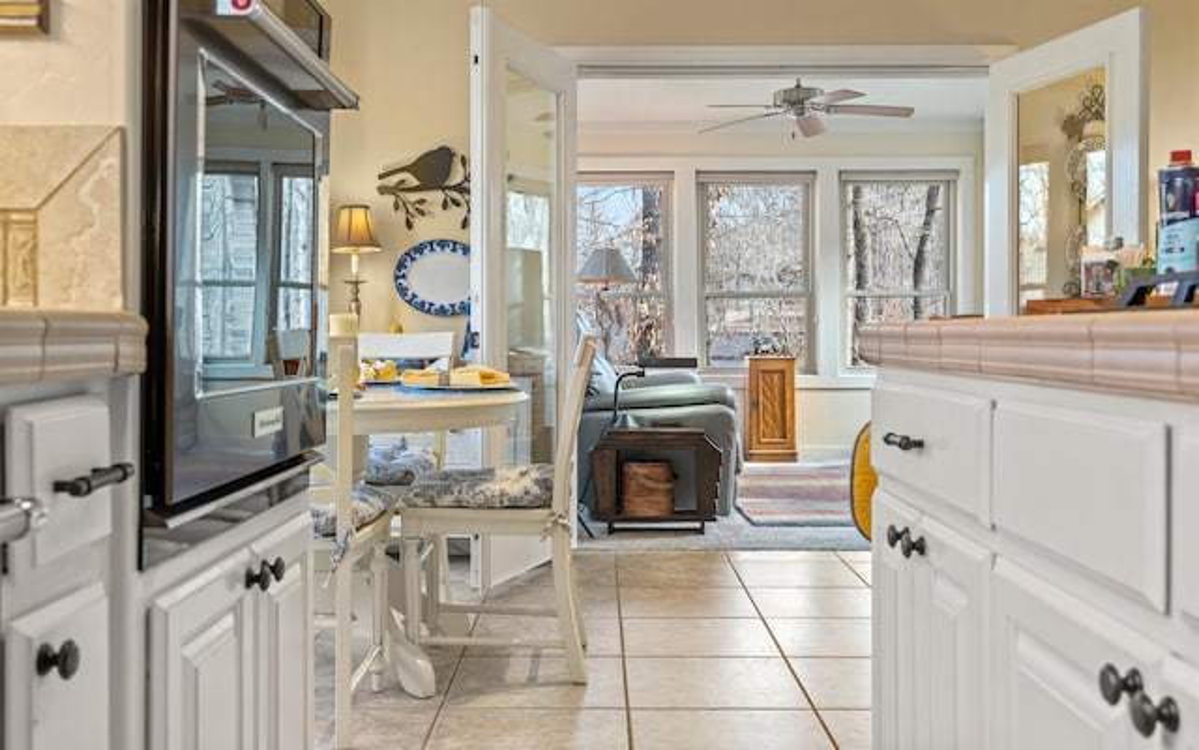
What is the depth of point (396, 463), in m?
3.113
